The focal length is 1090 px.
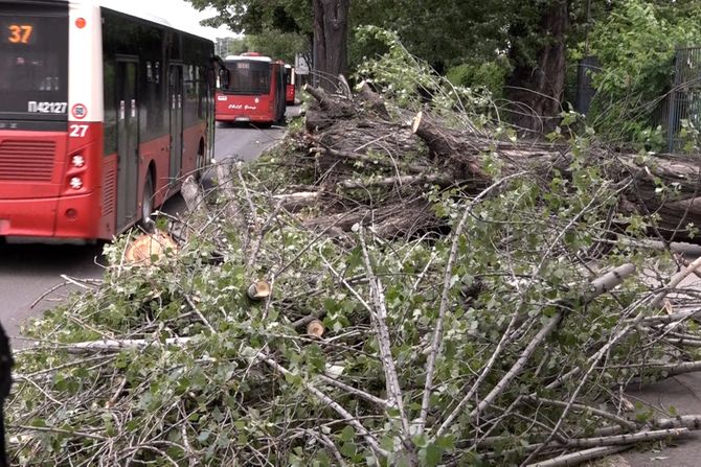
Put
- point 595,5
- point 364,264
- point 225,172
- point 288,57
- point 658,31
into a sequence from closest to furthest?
1. point 364,264
2. point 225,172
3. point 658,31
4. point 595,5
5. point 288,57

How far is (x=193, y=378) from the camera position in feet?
15.6

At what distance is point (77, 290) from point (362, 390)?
2.87 m

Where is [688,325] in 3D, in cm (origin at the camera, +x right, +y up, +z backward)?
(201, -55, -647)

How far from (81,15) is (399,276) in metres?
6.39

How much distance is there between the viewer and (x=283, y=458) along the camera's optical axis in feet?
15.2

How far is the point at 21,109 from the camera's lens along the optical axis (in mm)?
10633

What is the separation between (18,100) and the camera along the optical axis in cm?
1065

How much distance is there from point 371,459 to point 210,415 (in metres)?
0.94

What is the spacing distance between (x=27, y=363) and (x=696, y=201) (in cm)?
684

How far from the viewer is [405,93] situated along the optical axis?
11281 millimetres

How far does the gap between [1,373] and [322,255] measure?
13.3ft

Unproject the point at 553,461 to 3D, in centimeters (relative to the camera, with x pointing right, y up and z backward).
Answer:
(91, -102, -488)

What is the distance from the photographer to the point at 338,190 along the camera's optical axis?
10625 millimetres

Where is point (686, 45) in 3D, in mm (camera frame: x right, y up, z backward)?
(5960, 3337, -19297)

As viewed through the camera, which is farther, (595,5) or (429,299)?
(595,5)

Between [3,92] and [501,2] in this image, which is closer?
[3,92]

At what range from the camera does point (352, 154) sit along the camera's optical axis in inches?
431

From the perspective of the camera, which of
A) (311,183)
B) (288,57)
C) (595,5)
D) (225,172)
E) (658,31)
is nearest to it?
(225,172)

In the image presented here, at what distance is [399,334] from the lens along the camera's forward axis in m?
5.20

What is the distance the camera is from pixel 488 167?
6.09 m

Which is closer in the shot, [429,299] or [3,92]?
[429,299]

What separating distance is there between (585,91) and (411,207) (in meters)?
16.5
